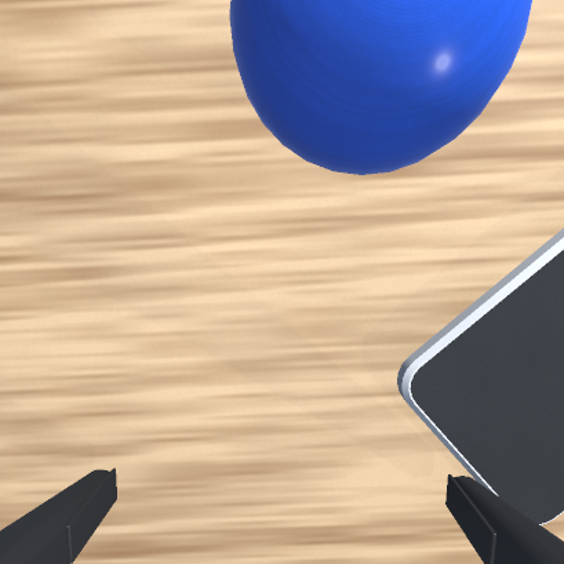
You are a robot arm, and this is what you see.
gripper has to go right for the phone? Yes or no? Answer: Yes.
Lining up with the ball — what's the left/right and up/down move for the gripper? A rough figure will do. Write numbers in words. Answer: One inch to the right, then four inches up.
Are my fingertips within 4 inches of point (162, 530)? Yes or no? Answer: Yes.
